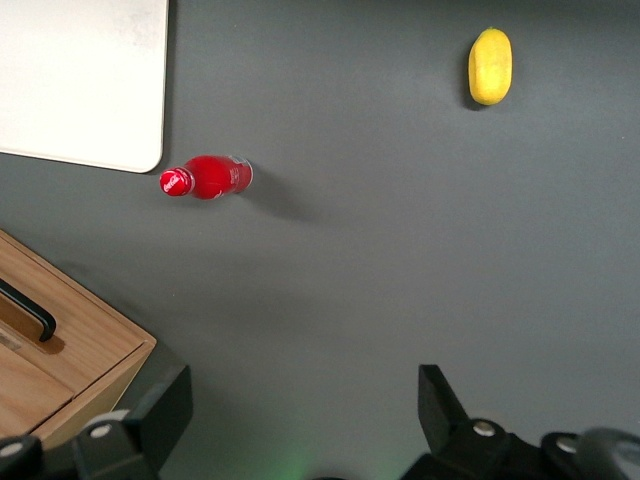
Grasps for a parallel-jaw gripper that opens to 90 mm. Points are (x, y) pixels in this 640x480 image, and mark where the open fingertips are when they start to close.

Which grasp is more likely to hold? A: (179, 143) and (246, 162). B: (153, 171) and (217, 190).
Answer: B

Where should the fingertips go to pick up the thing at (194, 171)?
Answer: [[189, 156], [197, 202]]

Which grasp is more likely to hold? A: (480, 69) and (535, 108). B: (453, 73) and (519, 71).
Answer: B

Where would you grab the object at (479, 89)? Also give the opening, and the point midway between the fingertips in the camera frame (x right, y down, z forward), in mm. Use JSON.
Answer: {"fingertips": [[458, 73], [513, 66]], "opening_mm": 66, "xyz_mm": [200, -212, 475]}

